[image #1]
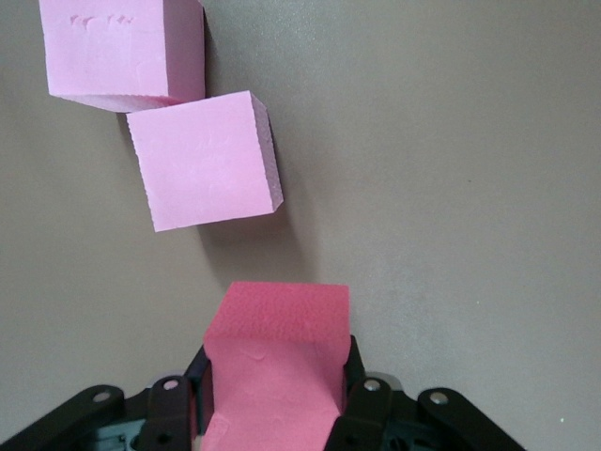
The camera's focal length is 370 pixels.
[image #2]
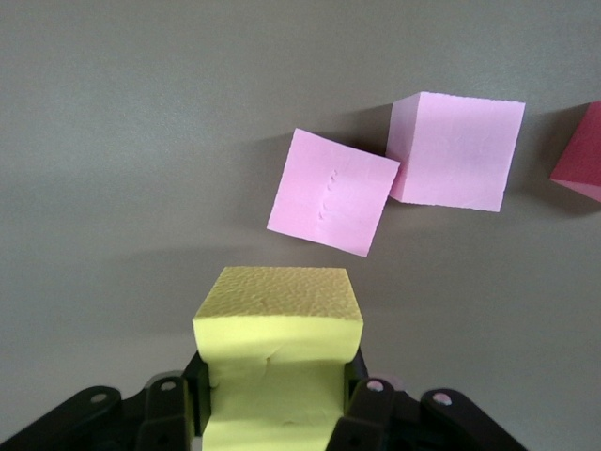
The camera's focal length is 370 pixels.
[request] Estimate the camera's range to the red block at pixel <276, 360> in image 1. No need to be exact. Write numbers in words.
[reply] thirteen centimetres
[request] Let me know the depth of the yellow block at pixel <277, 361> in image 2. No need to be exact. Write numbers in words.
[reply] thirteen centimetres
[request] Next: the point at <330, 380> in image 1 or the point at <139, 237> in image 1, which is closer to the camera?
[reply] the point at <330, 380> in image 1
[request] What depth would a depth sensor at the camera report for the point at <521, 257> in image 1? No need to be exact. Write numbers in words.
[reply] twenty-four centimetres
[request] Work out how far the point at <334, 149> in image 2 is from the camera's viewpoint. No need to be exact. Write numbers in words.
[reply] twenty-one centimetres
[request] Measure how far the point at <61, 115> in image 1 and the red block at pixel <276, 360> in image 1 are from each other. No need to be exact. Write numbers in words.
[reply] twenty-two centimetres
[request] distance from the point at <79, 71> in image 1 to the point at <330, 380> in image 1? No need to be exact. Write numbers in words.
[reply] eighteen centimetres
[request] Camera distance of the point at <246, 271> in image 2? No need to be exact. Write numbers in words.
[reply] eighteen centimetres
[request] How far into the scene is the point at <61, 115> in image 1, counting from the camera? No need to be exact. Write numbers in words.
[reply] twenty-four centimetres
